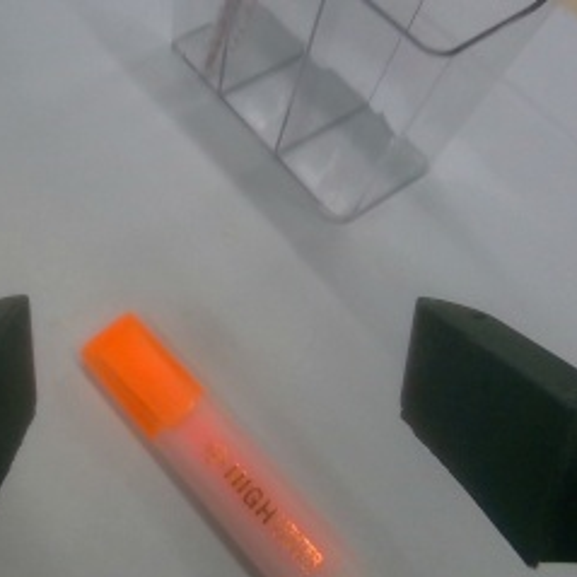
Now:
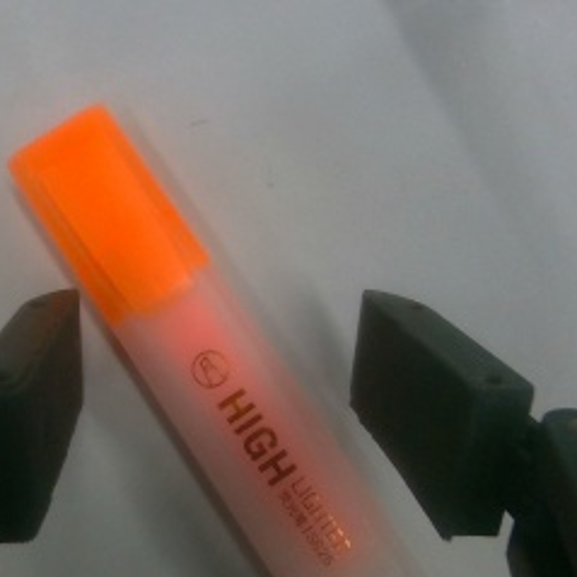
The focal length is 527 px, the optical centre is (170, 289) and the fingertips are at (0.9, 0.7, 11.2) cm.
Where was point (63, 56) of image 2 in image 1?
[102, 287]
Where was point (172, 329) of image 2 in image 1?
[189, 433]
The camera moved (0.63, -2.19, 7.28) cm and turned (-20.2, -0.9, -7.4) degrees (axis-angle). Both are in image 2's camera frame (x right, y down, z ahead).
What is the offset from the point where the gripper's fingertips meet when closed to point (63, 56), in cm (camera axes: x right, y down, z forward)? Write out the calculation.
Match in image 1: (102, 287)
Lens distortion: small
Without the rotation = (102, 287) rotated by (20.2, 0.9, 7.4) degrees = (120, 84)
Disparity in x = 120 - 63 = 57 px
Pixels from centre = 120 - 170 = -50 px
Depth = (focal length * move right - pixels from centre * move ahead) / disparity = (527 * 0.63 - (-50) * 7.28) / 57 = (332.01 - (-364)) / 57 = 696.01 / 57 = 12.2 cm
Right of the camera = (x - centre x) * depth / focal length = (63 - 170) * 12.2 / 527 = -2.5 cm
Down from the camera = (y - centre y) * depth / focal length = (56 - 289) * 12.2 / 527 = -5.4 cm
From the fingertips = (right, down, depth) - fingertips = (-2.5, -5.4, 12.2) - (0.9, 0.7, 11.2) = (-3.4, -6.1, 1.0) cm
Between the fingers? no
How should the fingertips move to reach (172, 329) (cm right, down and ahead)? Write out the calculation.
Match in image 1: (189, 433)
Lens distortion: small
Without the rotation = (189, 433) rotated by (20.2, 0.9, 7.4) degrees = (190, 246)
Disparity in y = 246 - 329 = -83 px
Pixels from centre = 246 - 289 = -43 px
Depth = (focal length * move down - pixels from centre * move ahead) / disparity = (527 * (-2.19) - (-43) * 7.28) / (-83) = (-1154.13 - (-313.04)) / (-83) = -841.09 / (-83) = 10.1 cm
Right of the camera = (x - centre x) * depth / focal length = (172 - 170) * 10.1 / 527 = 0.0 cm
Down from the camera = (y - centre y) * depth / focal length = (329 - 289) * 10.1 / 527 = 0.8 cm
From the fingertips = (right, down, depth) - fingertips = (0.0, 0.8, 10.1) - (0.9, 0.7, 11.2) = (-0.9, 0.1, -1.1) cm
Between the fingers? yes
